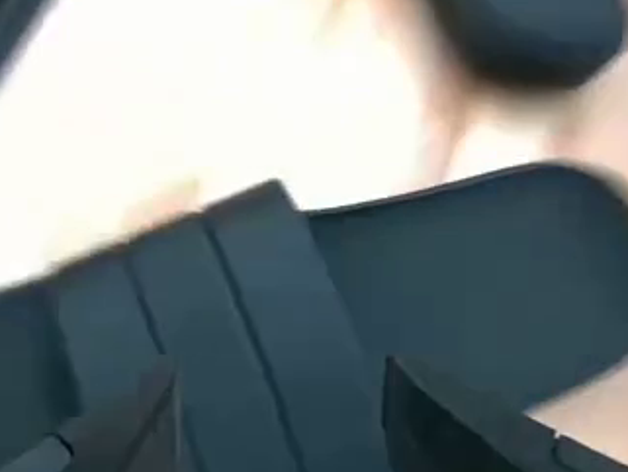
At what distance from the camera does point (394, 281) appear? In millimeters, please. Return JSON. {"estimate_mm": 231}
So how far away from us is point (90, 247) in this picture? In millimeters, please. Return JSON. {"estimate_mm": 224}
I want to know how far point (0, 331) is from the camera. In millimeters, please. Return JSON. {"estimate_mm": 167}
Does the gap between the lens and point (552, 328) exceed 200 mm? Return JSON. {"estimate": true}
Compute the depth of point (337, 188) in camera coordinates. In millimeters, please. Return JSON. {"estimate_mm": 259}
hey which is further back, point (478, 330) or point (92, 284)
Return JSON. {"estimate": "point (478, 330)"}
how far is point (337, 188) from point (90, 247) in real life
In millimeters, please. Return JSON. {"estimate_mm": 99}
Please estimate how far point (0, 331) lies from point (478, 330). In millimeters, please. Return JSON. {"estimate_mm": 158}
